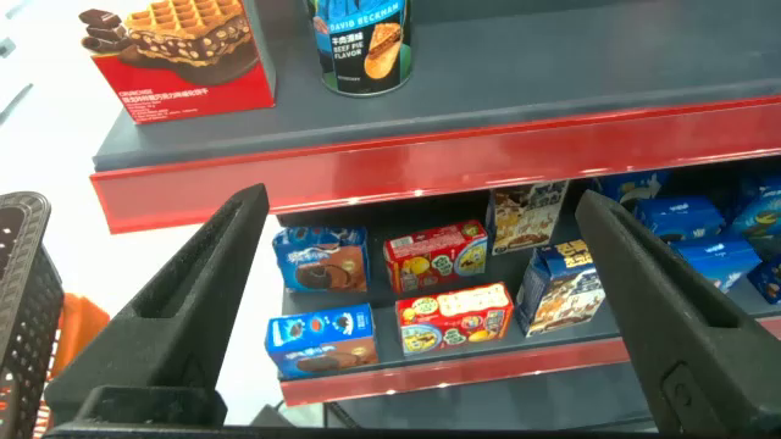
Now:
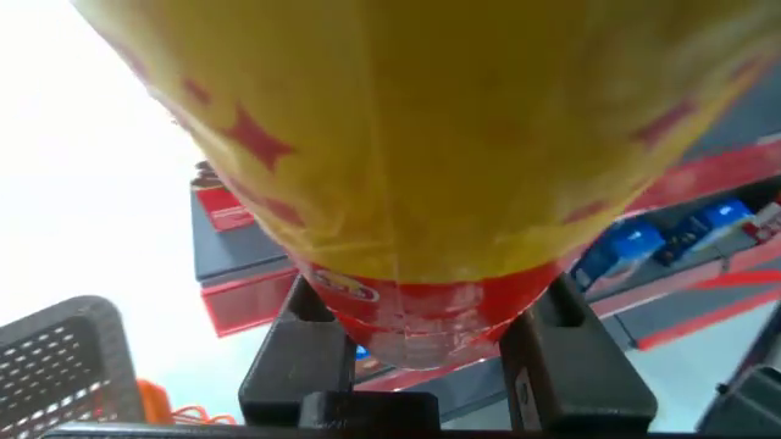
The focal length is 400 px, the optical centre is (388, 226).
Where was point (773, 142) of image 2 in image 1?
out of view
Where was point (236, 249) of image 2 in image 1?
[148, 141]
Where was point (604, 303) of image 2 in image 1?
hidden
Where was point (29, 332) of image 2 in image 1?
out of view
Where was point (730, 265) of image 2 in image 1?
out of view
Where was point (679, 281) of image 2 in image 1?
out of view
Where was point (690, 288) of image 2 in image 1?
out of view
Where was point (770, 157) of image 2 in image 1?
out of view
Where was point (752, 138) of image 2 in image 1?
out of view
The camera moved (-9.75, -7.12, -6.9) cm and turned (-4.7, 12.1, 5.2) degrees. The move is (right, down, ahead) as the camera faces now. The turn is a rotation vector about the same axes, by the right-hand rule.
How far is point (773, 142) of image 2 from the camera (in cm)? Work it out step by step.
Same point in image 1: out of view, so can't triangulate
Depth ≈ 39.9 cm
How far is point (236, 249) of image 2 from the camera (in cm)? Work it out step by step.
Same point in image 1: (148, 141)
Lens distortion: small
Corrected for the turn = (148, 141) rotated by (4.7, -12.1, -5.2) degrees = (-4, 119)
Disparity in x = -4 - 236 = -240 px
Pixels from centre = -4 - 388 = -392 px
Depth = (focal length × move right - pixels from centre × move ahead) / disparity = (400 × (-9.75) - (-392) × (-6.9)) / (-240) = (-3900 - 2704.8) / (-240) = -6604.8 / (-240) = 27.5 cm
